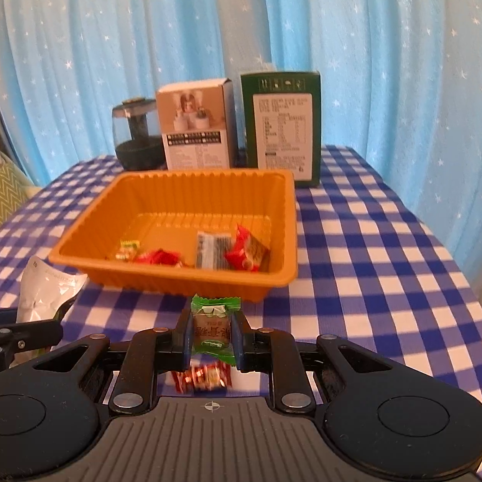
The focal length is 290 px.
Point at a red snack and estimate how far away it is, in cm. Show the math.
Location: (247, 254)
Endpoints: (233, 245), (263, 260)
Apparent size = √((263 − 233)² + (260 − 245)²) = 34 px
Physical size ≈ 3.8 cm
Distance from the camera = focal length × physical size / apparent size = 290 × 3.8 / 34 = 32.4 cm
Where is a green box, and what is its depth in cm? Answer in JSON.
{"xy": [281, 102], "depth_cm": 39.9}
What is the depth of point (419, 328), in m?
0.236
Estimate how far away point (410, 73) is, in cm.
49.6
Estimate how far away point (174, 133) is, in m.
0.541
